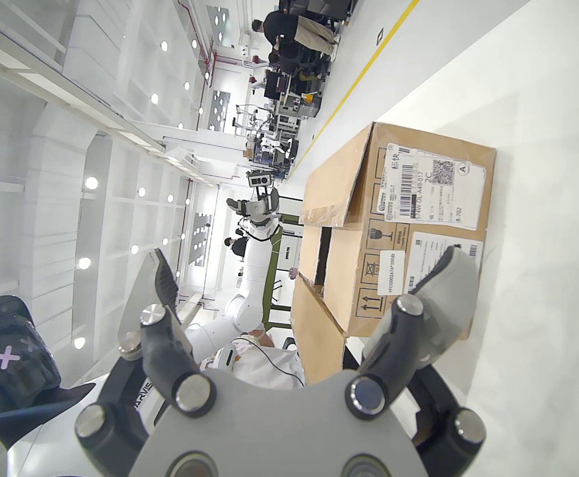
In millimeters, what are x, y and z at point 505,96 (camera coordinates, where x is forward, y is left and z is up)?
(241, -250, 164)

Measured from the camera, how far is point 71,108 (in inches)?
141.82

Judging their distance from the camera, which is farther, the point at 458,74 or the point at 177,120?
the point at 177,120

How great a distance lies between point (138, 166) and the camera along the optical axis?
5.542 meters

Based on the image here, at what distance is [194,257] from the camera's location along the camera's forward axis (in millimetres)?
7347

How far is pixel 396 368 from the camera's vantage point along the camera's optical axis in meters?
0.064

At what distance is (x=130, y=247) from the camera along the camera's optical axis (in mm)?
5472

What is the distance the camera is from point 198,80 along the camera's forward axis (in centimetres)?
643.8

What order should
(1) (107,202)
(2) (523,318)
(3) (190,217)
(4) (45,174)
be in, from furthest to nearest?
1. (3) (190,217)
2. (1) (107,202)
3. (4) (45,174)
4. (2) (523,318)

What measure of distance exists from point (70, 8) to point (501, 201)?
593.7 centimetres

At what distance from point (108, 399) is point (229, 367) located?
3.198 ft

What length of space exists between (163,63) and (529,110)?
7226mm

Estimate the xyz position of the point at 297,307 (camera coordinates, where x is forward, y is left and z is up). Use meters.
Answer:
(0.490, -0.014, -0.147)

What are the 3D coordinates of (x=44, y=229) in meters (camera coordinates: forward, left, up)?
(3.655, 4.180, 0.156)

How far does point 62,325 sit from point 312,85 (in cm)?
646.8

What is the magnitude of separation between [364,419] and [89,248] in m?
6.074

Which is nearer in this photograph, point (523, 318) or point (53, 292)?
point (523, 318)

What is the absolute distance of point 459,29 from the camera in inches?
42.23

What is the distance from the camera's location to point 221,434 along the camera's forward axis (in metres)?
0.051

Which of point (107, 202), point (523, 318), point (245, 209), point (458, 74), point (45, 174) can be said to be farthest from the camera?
point (107, 202)

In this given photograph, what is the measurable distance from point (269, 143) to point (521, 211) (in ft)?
20.399

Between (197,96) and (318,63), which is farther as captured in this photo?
(197,96)

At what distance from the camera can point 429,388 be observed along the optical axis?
0.266 feet
